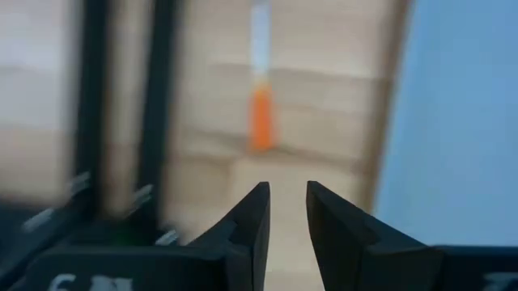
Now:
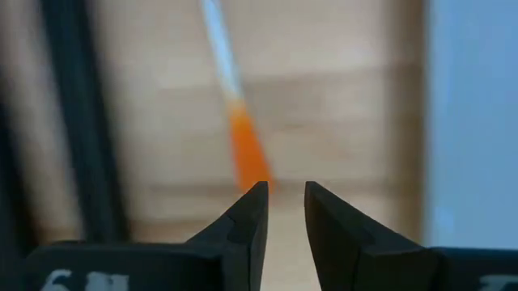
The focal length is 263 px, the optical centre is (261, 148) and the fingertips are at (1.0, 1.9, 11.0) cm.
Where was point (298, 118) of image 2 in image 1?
[304, 101]
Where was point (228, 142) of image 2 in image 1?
[250, 107]
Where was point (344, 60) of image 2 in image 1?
[343, 66]
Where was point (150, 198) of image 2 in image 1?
[186, 135]
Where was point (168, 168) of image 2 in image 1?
[203, 116]
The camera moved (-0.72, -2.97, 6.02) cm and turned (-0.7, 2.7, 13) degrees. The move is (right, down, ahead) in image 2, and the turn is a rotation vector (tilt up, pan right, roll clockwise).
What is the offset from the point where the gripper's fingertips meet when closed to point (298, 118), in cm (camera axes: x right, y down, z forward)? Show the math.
In image 1: (304, 101)
Lens distortion: small
Without the rotation = (304, 101) rotated by (0.7, -2.7, -13) degrees = (280, 91)
Disparity in y = 91 − 118 = -27 px
Pixels from centre = 91 − 148 = -57 px
Depth = (focal length × move down − pixels from centre × move ahead) / disparity = (263 × (-2.97) − (-57) × 6.02) / (-27) = (-781.11 − (-343.14)) / (-27) = -437.97 / (-27) = 16.2 cm
Right of the camera = (x − centre x) × depth / focal length = (298 − 261) × 16.2 / 263 = 2.3 cm
Down from the camera = (y − centre y) × depth / focal length = (118 − 148) × 16.2 / 263 = -1.8 cm
From the fingertips = (right, down, depth) − fingertips = (2.3, -1.8, 16.2) − (1.0, 1.9, 11.0) = (1.3, -3.7, 5.2) cm
Between the fingers? no
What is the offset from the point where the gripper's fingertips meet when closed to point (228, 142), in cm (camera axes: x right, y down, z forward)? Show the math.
In image 1: (250, 107)
Lens distortion: small
Without the rotation = (250, 107) rotated by (0.7, -2.7, -13) degrees = (228, 109)
Disparity in y = 109 − 142 = -33 px
Pixels from centre = 109 − 148 = -39 px
Depth = (focal length × move down − pixels from centre × move ahead) / disparity = (263 × (-2.97) − (-39) × 6.02) / (-33) = (-781.11 − (-234.78)) / (-33) = -546.33 / (-33) = 16.6 cm
Right of the camera = (x − centre x) × depth / focal length = (228 − 261) × 16.6 / 263 = -2.1 cm
Down from the camera = (y − centre y) × depth / focal length = (142 − 148) × 16.6 / 263 = -0.4 cm
From the fingertips = (right, down, depth) − fingertips = (-2.1, -0.4, 16.6) − (1.0, 1.9, 11.0) = (-3.1, -2.3, 5.6) cm
Between the fingers? no
